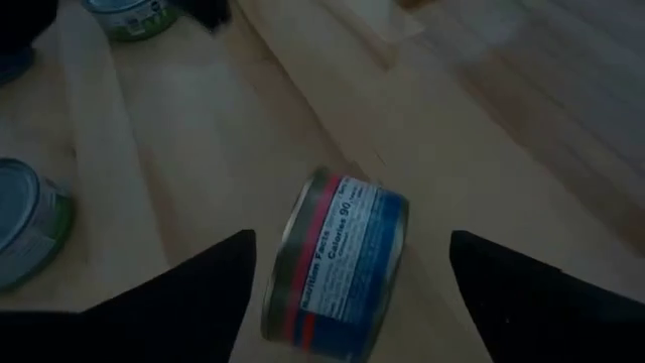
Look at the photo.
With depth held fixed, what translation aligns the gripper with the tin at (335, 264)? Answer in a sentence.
Aiming the tool tip at the tin without moving forward requires 0.3 inches left and 0.6 inches down.

